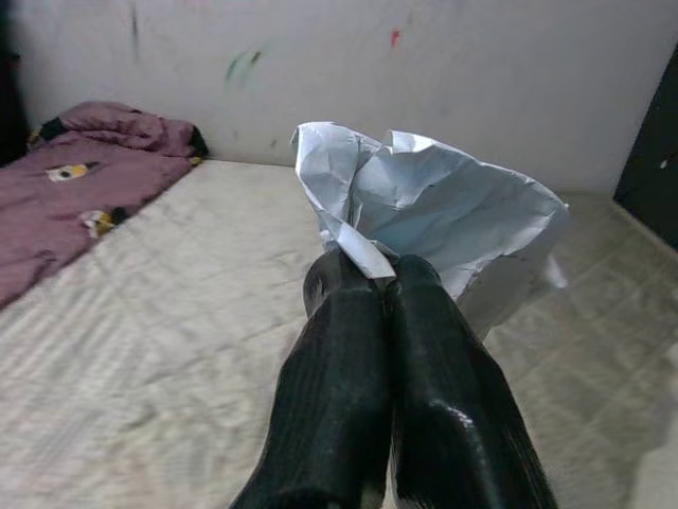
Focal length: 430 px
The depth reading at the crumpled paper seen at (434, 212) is 11.3 centimetres.
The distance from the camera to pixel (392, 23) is 109.0 centimetres.
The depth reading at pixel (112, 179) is 104.6 centimetres.
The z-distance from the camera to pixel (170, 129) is 119.3 centimetres.
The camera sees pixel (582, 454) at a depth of 51.7 centimetres.
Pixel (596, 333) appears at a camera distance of 71.7 centimetres.
